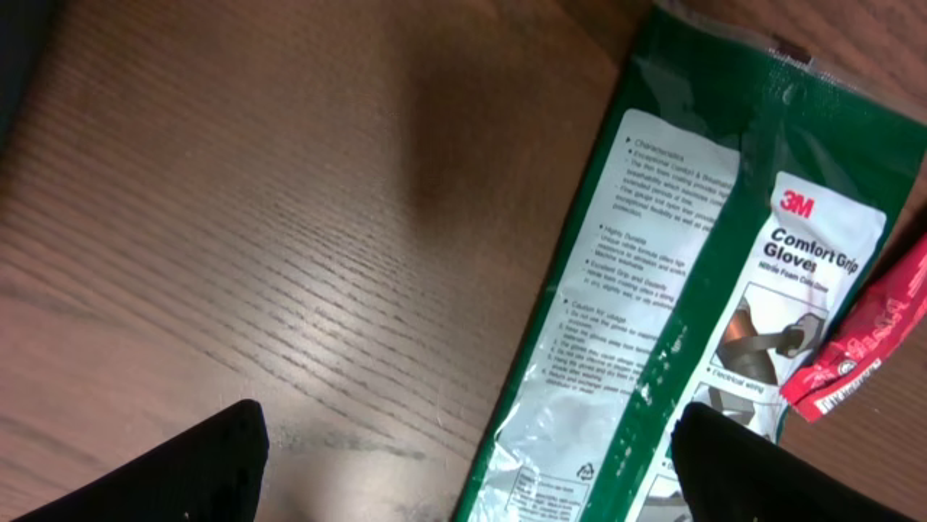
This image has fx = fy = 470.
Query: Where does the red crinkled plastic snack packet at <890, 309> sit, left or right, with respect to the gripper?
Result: right
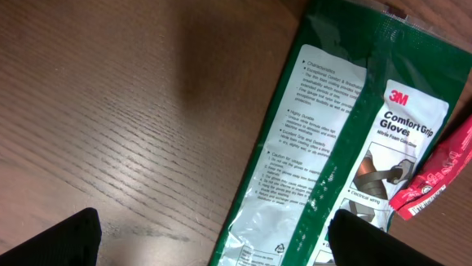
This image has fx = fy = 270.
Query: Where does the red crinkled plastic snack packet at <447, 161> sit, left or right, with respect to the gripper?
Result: right
